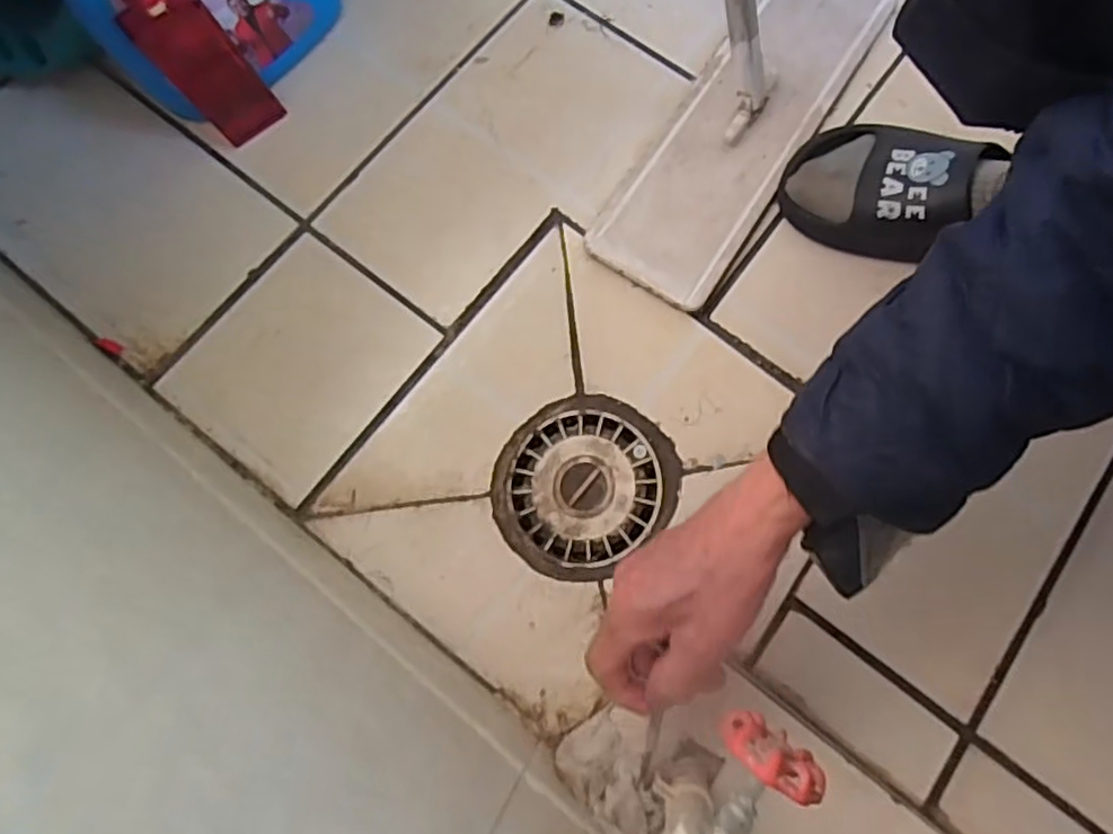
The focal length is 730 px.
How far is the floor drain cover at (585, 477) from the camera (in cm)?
54.0
